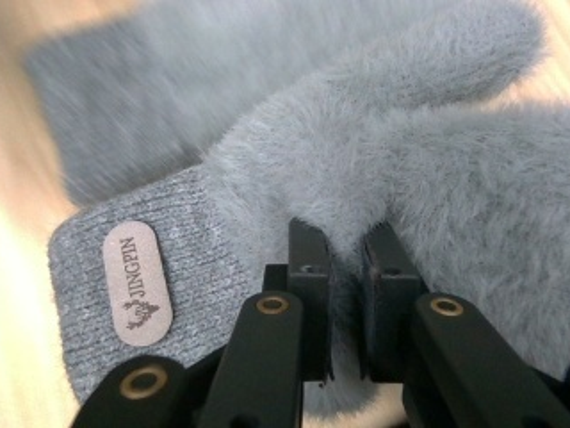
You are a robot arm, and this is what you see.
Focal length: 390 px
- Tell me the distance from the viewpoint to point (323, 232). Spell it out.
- Nine centimetres
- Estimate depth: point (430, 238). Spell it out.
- Nine centimetres
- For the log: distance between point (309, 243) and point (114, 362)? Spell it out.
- Five centimetres
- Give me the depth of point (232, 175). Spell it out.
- Ten centimetres
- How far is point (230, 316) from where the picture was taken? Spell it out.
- Nine centimetres
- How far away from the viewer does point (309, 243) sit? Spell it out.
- Eight centimetres
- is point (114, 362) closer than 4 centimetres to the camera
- No
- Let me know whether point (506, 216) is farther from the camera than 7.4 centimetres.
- Yes
